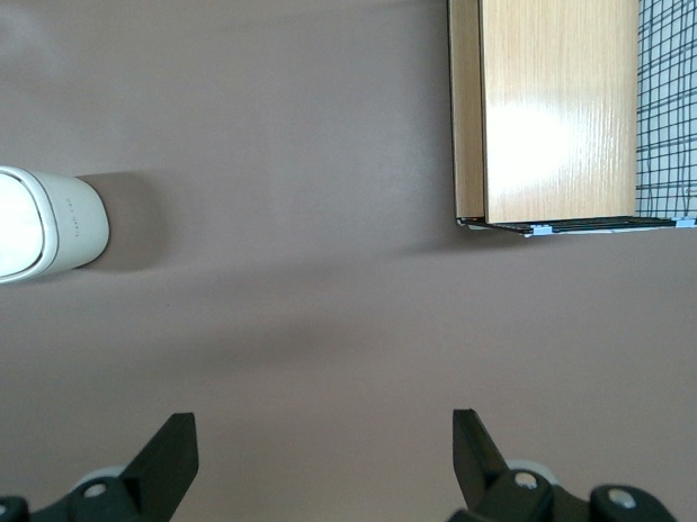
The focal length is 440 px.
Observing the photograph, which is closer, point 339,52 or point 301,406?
point 339,52

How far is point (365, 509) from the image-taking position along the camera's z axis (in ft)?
2.18

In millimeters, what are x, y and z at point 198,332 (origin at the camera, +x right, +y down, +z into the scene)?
(-218, 105, 637)

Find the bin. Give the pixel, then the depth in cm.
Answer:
(43,225), 48.9 cm

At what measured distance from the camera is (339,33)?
58.4 cm

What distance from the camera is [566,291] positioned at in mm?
618

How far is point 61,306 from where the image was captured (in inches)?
25.10

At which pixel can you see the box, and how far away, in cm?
[554, 106], 43.9 cm

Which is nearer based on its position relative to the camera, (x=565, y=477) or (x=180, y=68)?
(x=180, y=68)

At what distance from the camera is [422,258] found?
617mm

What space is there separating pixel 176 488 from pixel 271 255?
0.51 metres

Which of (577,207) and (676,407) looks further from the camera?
(676,407)

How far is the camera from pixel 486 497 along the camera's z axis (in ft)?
0.30

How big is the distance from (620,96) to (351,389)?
19.63 inches

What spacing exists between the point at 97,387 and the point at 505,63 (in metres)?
0.70

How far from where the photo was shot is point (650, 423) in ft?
2.09

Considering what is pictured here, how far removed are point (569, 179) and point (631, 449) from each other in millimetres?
463

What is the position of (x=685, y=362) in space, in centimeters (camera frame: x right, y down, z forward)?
(49.7, 15.1, 62.6)

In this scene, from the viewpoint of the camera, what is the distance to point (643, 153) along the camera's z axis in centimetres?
43.8
